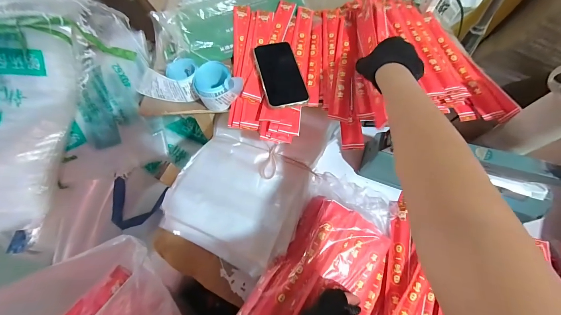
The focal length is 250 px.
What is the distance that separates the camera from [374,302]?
42.4cm

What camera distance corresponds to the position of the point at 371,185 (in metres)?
0.511

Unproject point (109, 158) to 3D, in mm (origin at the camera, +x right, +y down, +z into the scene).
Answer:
(-457, 3, 666)

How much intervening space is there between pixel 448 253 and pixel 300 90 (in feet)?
1.026

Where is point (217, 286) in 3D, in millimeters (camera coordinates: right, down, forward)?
(-113, 231, 445)

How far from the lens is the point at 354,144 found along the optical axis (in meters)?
0.414

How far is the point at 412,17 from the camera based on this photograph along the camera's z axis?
52.5 centimetres

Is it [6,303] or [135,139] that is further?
[135,139]

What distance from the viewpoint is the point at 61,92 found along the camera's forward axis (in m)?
0.661

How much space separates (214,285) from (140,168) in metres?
0.410

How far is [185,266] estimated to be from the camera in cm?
46.1

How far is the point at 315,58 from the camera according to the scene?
0.500 m

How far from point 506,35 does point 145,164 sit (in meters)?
1.284

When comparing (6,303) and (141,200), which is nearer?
(6,303)

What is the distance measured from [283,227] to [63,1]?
789mm

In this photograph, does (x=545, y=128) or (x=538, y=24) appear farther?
(x=538, y=24)

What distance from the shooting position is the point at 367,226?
43.7cm

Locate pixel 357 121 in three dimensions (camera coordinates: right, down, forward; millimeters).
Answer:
(132, -62, 427)

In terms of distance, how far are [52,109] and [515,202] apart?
105.3cm

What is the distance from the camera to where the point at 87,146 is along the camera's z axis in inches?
25.32

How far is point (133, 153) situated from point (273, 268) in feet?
1.675

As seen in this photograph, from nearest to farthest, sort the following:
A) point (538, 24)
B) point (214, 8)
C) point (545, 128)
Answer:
point (545, 128)
point (214, 8)
point (538, 24)

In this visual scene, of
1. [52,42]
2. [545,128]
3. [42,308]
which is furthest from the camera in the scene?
[52,42]
